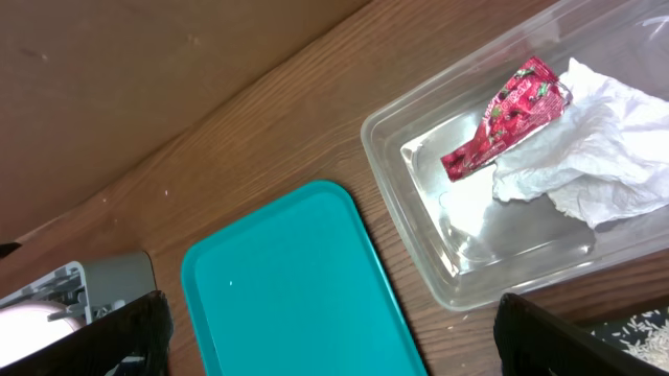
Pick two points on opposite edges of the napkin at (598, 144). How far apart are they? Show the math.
True span ≈ 12.3 cm
Opposite edges: (567, 214), (626, 85)
Span in pixels = √((626 − 567)² + (214 − 85)²) = 142 px
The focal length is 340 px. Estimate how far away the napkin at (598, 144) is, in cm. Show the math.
Depth = focal length × true span ÷ span in pixels = 340 × 12.3 ÷ 142 = 29.5 cm
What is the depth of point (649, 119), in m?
0.275
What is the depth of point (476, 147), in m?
0.333
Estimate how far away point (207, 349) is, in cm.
49.1
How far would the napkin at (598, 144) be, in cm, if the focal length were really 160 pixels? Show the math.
Depth = focal length × true span ÷ span in pixels = 160 × 12.3 ÷ 142 = 13.9 cm
